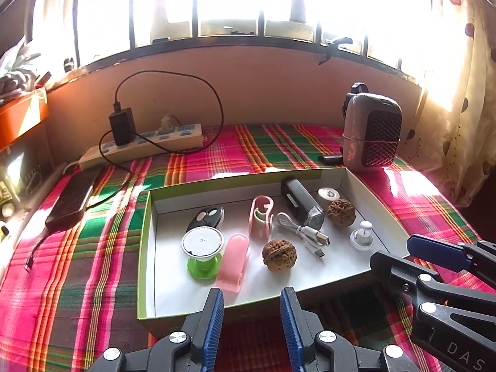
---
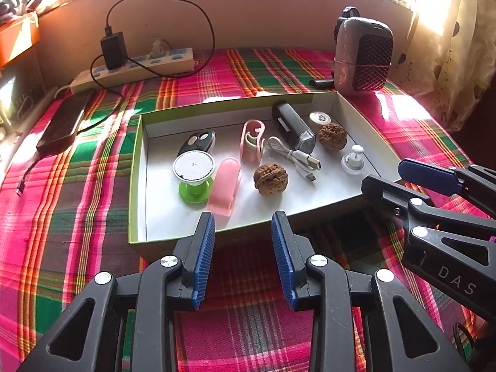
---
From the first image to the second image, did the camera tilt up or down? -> down
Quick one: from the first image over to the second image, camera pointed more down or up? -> down
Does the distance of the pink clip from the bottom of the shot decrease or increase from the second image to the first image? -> decrease
